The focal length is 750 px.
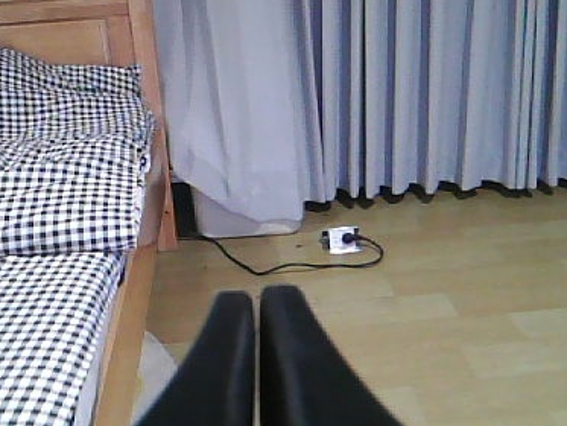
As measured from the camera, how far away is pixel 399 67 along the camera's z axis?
242.3 centimetres

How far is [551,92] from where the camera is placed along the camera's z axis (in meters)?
2.495

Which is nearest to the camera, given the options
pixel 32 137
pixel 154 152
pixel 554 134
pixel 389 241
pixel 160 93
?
pixel 32 137

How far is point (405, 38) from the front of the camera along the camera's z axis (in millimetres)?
2402

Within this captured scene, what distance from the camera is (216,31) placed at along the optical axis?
2.171 meters

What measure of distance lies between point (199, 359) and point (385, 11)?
2.384m

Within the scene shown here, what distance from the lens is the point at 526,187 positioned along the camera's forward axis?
2612mm

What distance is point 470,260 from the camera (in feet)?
7.307

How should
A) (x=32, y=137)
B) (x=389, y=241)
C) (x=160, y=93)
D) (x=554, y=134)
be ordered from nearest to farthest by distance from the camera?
(x=32, y=137) → (x=160, y=93) → (x=389, y=241) → (x=554, y=134)

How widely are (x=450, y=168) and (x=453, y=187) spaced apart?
111mm

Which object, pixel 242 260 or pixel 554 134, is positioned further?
pixel 554 134

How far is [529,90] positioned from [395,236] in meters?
0.658

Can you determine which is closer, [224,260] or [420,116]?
[224,260]

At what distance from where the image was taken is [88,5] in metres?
2.055

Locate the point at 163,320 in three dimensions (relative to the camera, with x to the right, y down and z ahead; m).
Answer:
(-0.312, 0.278, 1.985)

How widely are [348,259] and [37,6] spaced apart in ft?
3.767

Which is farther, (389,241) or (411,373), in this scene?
(389,241)

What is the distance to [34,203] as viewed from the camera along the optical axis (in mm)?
1293

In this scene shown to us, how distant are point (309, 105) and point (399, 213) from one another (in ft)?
1.559

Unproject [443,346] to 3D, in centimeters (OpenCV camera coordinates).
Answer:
(37.7, 31.3, 184.7)

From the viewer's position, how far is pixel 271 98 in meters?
2.279

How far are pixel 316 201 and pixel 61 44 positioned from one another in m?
0.982

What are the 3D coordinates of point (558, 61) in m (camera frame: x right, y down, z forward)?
(0.886, -0.490, 2.456)
